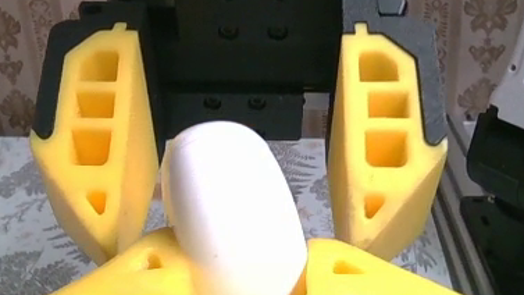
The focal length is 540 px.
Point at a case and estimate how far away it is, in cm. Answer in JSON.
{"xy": [234, 263], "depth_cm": 7.7}
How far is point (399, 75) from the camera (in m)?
0.14
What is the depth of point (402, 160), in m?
0.14
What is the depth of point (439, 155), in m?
0.13
